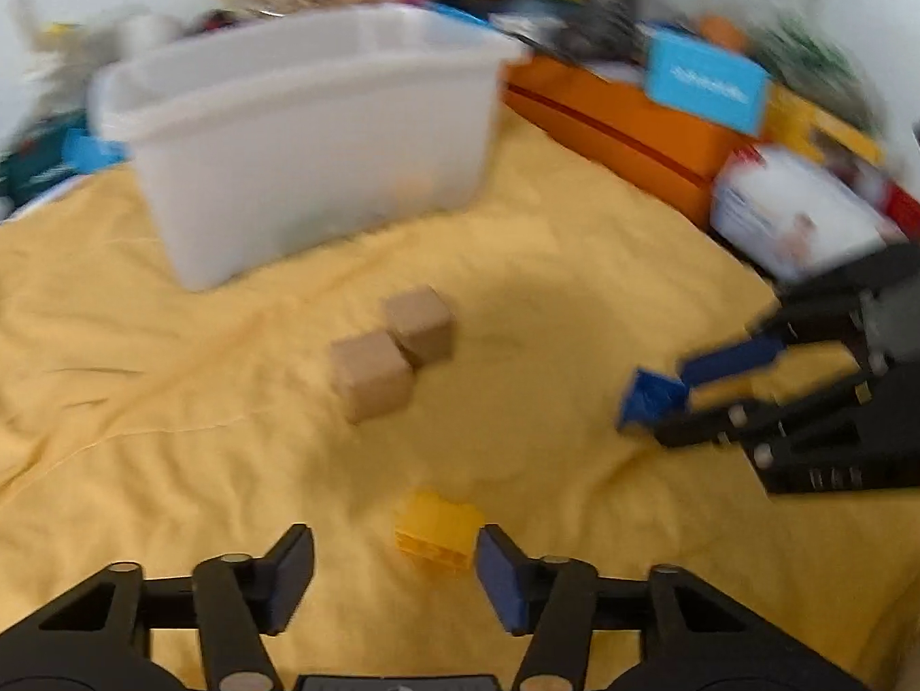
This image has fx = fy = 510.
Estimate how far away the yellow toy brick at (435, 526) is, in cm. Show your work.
Actual span ≈ 2.6 cm
Edges: (423, 560), (447, 498)
Span in the image = √((447 − 423)² + (560 − 498)²) = 66 px
Distance from the camera = focal length × actual span / span in the image = 510 × 2.6 / 66 = 20.1 cm
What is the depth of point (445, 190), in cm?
34.2
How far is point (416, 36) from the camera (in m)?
0.338
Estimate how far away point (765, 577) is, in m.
0.169
